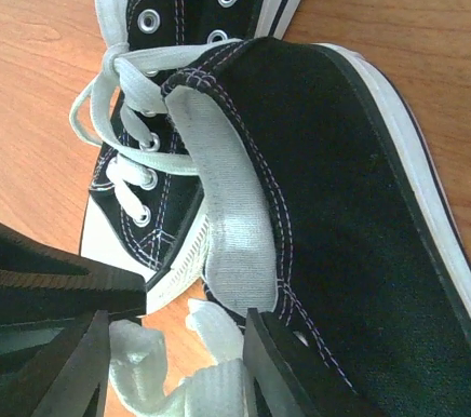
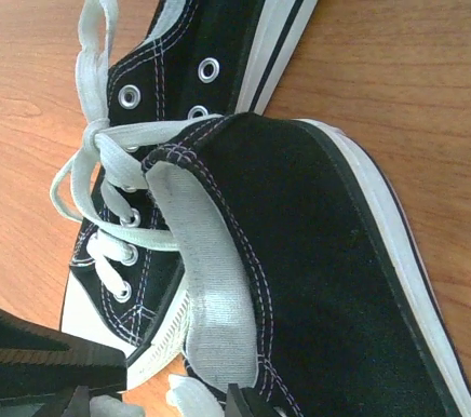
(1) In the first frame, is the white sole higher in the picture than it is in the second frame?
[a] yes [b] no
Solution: [a] yes
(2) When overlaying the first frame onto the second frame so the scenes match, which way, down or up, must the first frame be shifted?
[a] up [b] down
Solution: [b] down
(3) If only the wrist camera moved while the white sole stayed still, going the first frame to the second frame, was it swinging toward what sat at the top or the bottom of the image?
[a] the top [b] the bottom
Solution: [a] the top
